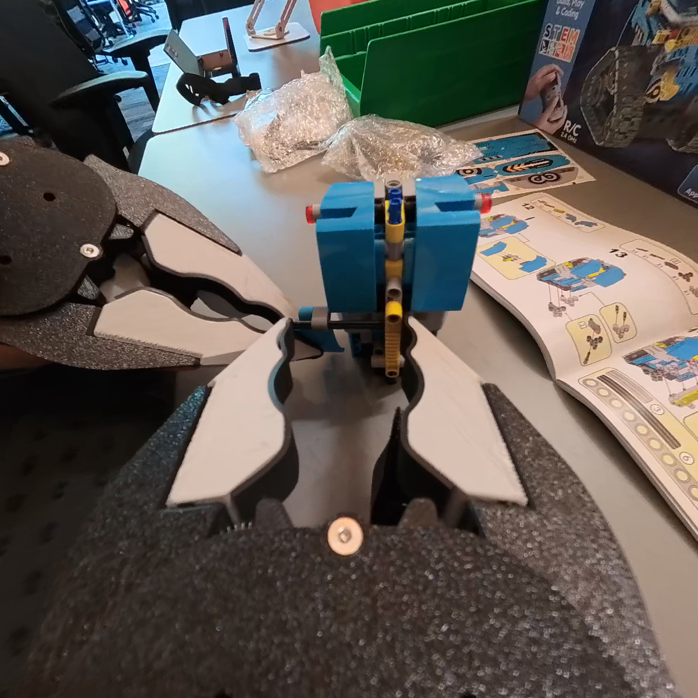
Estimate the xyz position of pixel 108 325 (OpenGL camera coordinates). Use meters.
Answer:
(-0.099, 0.010, -0.121)

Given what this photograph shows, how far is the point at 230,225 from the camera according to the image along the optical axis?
335 millimetres

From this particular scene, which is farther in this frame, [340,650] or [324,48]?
[324,48]

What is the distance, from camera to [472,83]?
0.38 m

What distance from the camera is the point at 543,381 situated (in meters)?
0.19

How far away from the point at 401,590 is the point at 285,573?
0.061 ft

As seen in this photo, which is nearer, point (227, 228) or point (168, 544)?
point (168, 544)

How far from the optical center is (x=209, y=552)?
0.05 meters

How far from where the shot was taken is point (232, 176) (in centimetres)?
40.0

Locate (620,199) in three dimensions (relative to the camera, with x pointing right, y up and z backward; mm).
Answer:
(261, 144, -282)

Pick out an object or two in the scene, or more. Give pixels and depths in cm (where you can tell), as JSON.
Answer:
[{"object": "black axle", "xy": [351, 325], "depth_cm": 14.6}, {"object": "grey table", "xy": [226, 181], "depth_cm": 39.4}, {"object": "sticker sheet", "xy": [529, 170], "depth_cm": 32.6}, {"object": "open instruction booklet", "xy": [566, 302], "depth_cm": 20.0}, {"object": "yellow beam", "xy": [393, 347]}]

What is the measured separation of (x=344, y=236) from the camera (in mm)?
117

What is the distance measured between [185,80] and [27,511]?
712mm

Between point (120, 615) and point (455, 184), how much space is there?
0.15m

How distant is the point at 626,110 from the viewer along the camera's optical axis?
0.919ft

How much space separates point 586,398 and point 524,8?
44.1cm

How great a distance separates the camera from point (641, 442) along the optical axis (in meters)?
0.15

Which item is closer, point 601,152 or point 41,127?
point 601,152
